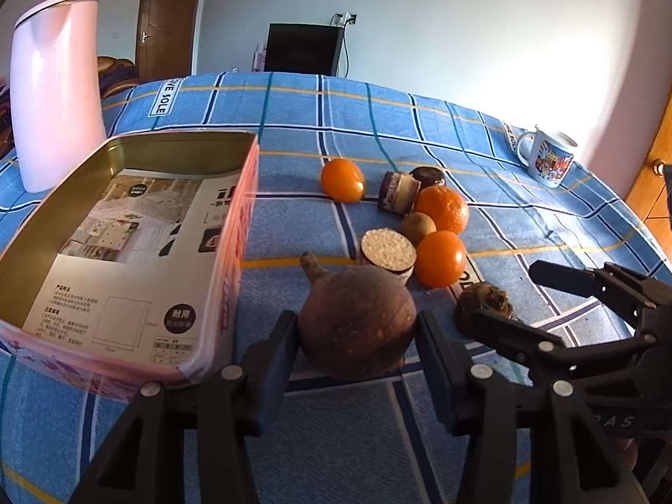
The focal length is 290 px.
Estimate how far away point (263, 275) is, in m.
0.16
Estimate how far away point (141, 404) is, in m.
0.05
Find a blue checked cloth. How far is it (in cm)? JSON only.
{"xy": [355, 457], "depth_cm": 9.6}
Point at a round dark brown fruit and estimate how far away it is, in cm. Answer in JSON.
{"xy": [358, 313], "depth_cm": 9.6}
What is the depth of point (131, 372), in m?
0.07
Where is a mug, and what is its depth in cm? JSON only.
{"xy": [547, 164], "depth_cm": 41.9}
